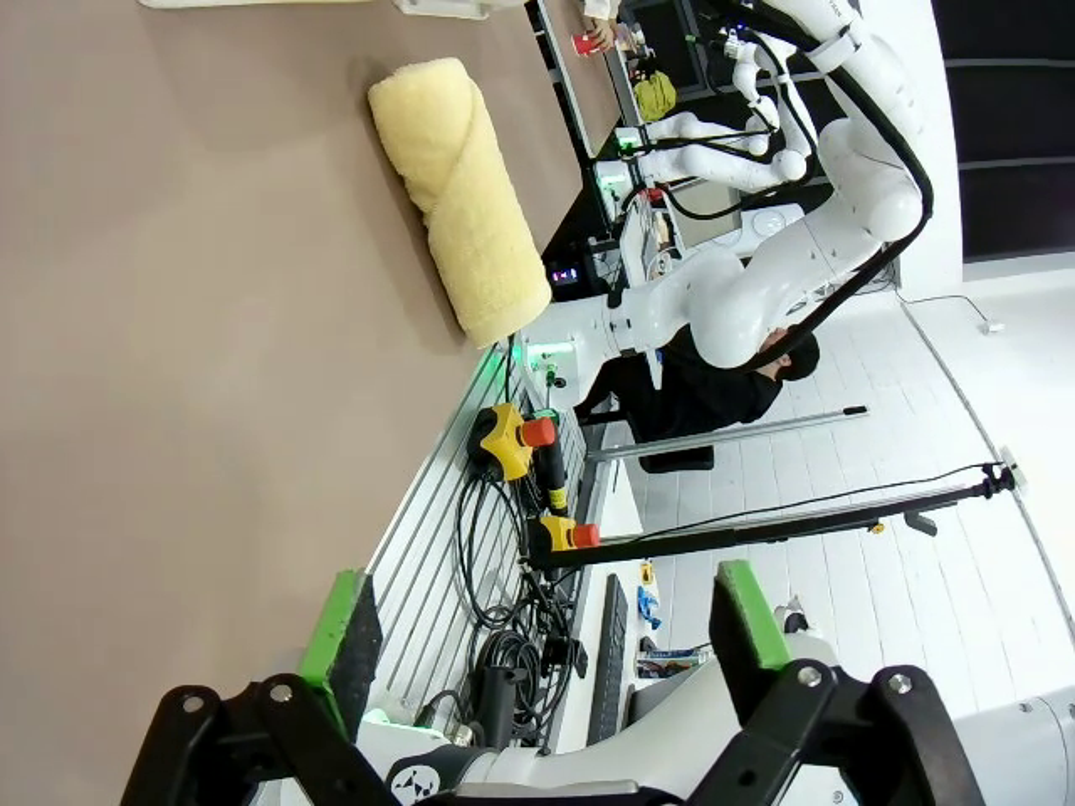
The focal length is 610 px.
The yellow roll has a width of 7.0 cm.
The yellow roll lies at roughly 41.0 cm from the camera.
